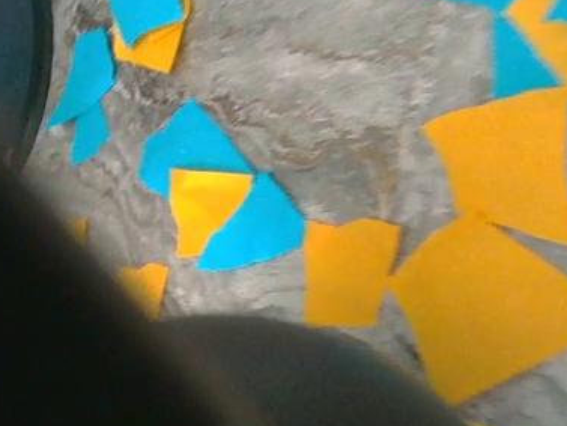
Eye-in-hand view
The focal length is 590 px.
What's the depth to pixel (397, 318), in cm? 23.9 centimeters
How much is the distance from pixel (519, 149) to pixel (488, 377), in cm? 7.9 centimeters
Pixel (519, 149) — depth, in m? 0.211 meters
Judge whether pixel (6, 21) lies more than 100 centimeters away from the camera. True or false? false
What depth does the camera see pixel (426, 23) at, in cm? 23.7 centimeters
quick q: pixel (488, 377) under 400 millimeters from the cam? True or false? true
